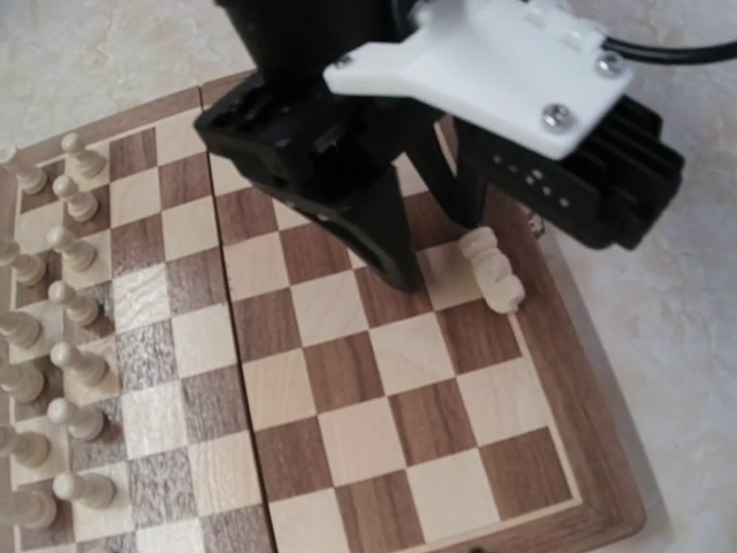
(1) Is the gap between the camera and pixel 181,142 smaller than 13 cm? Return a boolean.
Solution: false
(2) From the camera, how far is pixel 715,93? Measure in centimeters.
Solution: roughly 31.9 cm
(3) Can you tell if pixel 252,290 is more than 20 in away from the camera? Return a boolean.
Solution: false
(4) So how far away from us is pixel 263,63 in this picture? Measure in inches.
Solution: roughly 7.0 in
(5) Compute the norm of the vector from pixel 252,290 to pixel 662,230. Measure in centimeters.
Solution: roughly 20.9 cm
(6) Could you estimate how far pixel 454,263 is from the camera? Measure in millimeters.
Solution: roughly 264 mm
